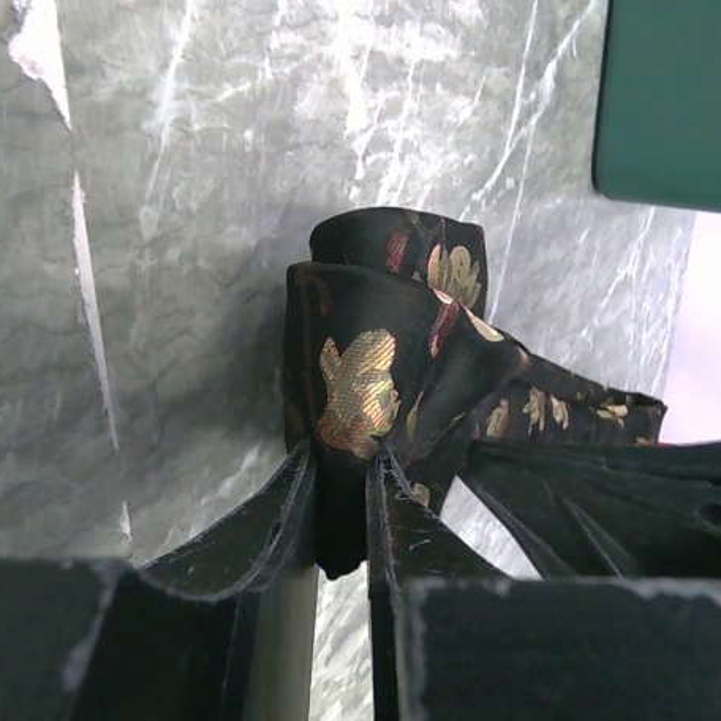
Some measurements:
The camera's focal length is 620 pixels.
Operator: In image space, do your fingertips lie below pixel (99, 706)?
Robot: no
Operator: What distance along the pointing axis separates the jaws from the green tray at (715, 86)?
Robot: 217 mm
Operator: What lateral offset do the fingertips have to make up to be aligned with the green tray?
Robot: right by 168 mm
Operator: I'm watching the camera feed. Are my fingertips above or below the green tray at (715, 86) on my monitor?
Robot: below
